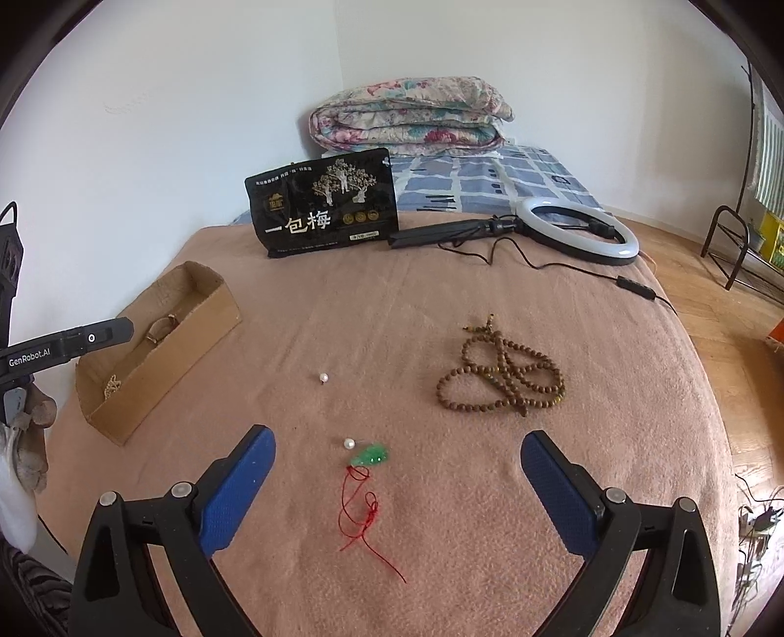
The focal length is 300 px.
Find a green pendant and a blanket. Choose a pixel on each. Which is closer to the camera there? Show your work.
Green pendant: at (377, 452), depth ≈ 23.2 cm
Blanket: at (409, 115), depth ≈ 85.8 cm
Compare the depths: 23.2 < 85.8
Closer to the camera: green pendant
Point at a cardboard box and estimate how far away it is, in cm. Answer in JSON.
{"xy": [191, 293], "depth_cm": 42.1}
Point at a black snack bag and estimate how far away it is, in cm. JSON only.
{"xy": [333, 202], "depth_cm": 43.0}
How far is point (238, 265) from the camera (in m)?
0.48
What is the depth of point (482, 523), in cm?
18.4
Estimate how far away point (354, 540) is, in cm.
18.1
